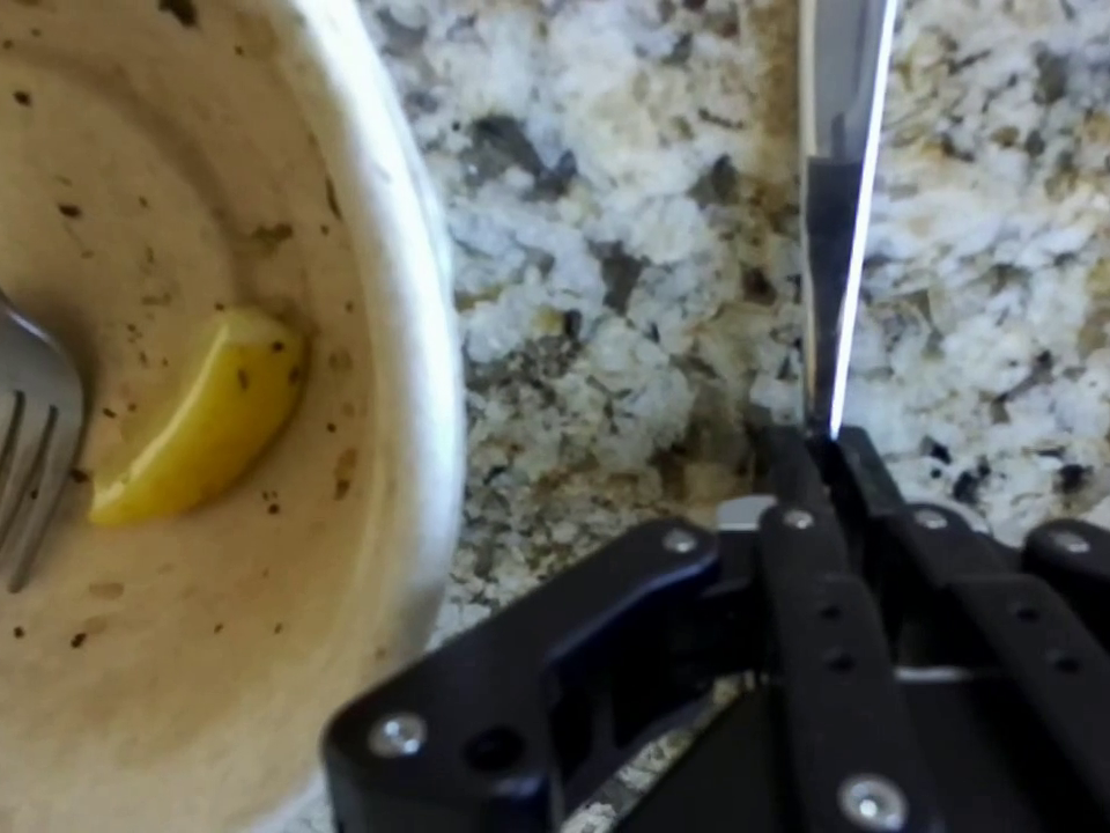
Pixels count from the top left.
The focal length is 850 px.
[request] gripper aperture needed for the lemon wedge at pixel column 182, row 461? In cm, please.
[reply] 1.9cm
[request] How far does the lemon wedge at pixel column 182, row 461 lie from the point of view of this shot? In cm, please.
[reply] 16.2cm
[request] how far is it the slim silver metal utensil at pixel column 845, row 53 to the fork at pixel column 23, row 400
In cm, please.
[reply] 17.4cm
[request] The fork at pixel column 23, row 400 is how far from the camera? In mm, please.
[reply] 173mm
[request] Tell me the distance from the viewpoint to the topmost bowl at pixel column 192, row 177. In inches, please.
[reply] 6.1in
